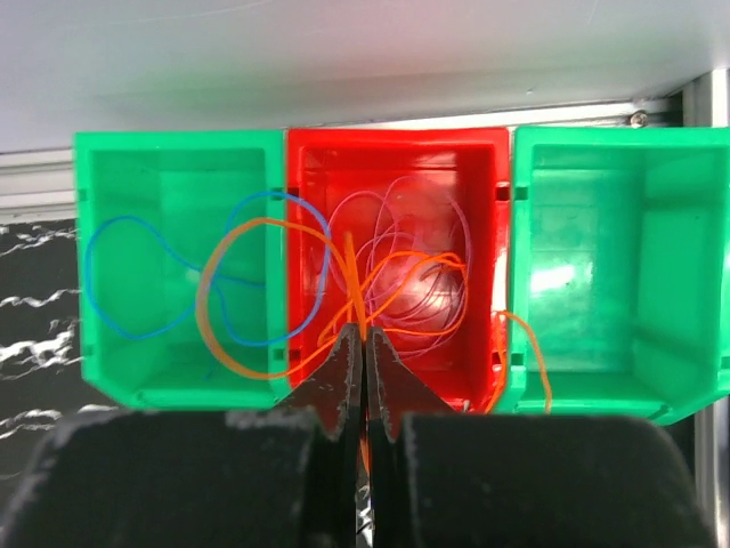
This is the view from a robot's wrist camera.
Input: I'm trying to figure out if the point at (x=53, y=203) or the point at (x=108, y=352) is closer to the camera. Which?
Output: point at (x=108, y=352)
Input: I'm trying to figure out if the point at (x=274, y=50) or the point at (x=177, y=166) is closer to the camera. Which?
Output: point at (x=274, y=50)
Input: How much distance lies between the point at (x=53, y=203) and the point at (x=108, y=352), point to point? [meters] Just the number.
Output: 0.161
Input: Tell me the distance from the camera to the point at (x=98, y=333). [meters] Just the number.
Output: 0.255
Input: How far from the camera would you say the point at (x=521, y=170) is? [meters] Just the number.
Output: 0.234
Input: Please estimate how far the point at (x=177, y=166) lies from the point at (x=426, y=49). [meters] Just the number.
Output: 0.177
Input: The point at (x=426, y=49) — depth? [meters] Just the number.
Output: 0.239
